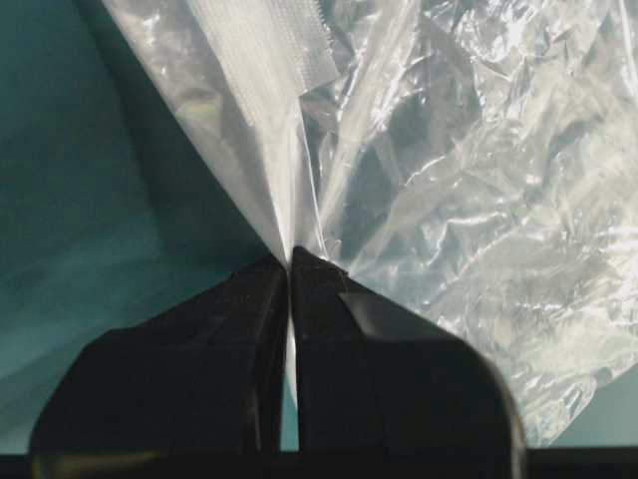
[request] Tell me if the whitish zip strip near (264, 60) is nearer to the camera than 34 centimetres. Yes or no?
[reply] yes
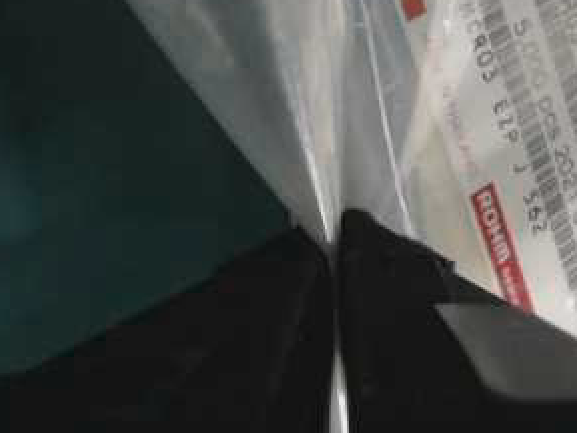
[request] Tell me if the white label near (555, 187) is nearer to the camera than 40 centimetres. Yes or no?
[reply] yes
